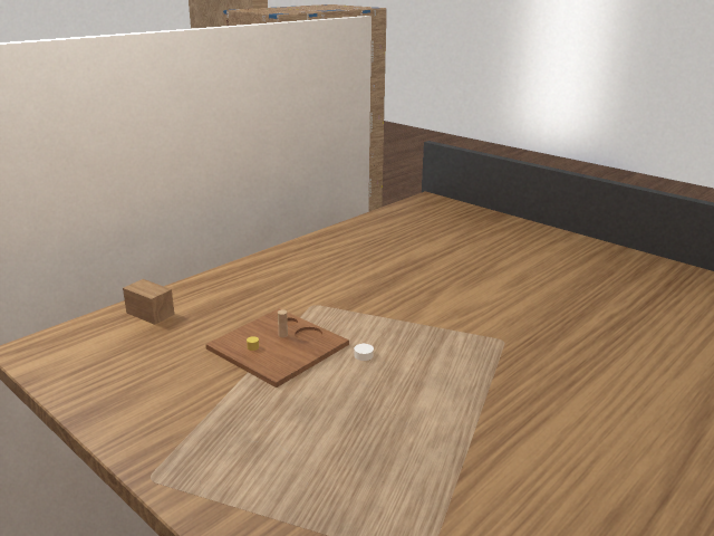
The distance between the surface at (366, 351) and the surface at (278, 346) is 13.0 cm.
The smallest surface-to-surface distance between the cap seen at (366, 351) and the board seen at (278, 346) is 2.2 cm.
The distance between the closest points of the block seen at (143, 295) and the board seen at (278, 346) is 11.9 cm.
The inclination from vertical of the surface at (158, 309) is 1 degree.
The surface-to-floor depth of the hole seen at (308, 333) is 0.5 cm.
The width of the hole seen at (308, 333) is 4.2 cm.
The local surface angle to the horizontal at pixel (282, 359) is 0 degrees.
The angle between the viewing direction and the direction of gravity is 65 degrees.
